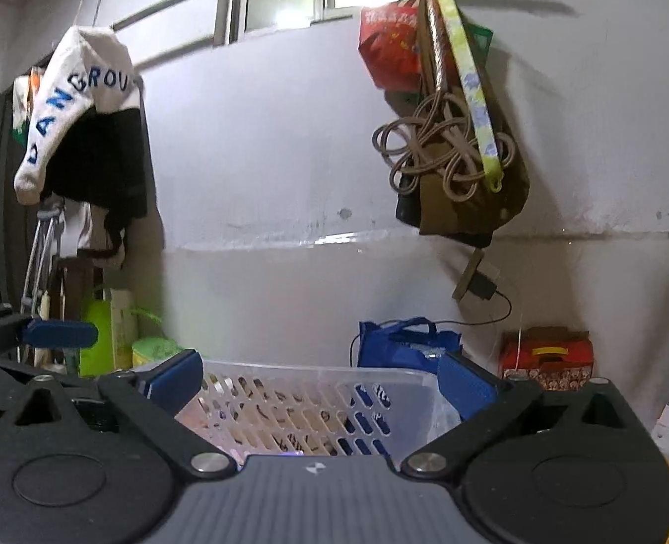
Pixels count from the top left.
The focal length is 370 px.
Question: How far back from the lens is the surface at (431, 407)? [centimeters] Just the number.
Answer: 27.9

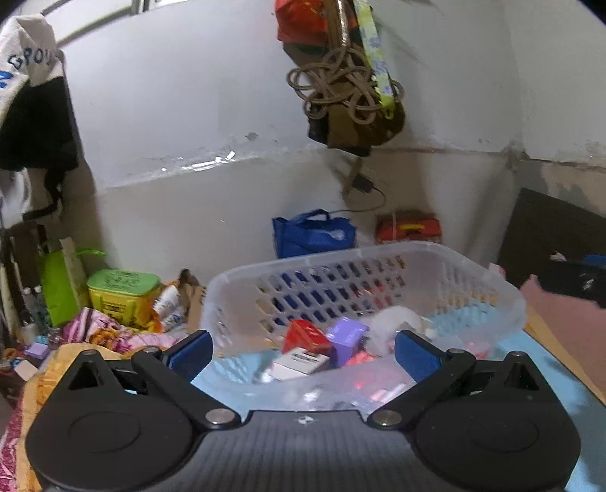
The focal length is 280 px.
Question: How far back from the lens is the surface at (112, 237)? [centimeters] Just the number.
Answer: 88.0

